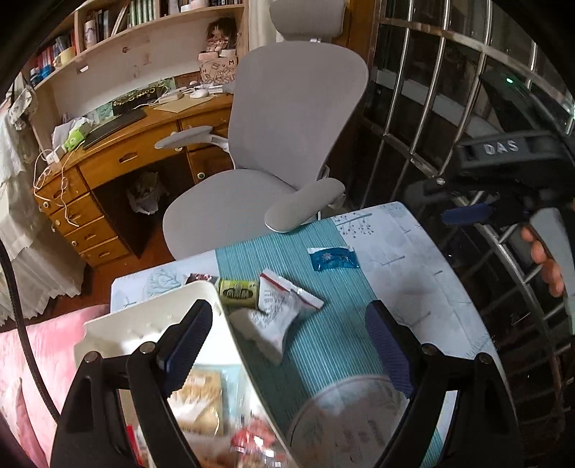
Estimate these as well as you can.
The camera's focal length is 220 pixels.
Suppose the blue packet at column 334, row 257 gets towed away from the green packet at column 239, row 290. Which side of the blue packet at column 334, row 257 is at the back, left or right?
left
Sweeping sideways from the photo's centre, which direction gets you to the edge without ever passing the white storage box at column 151, row 324, left or right?
right
If I want a cropped picture showing the blue packet at column 334, row 257 without the green packet at column 239, row 290, should I cut from the right or left side?
left
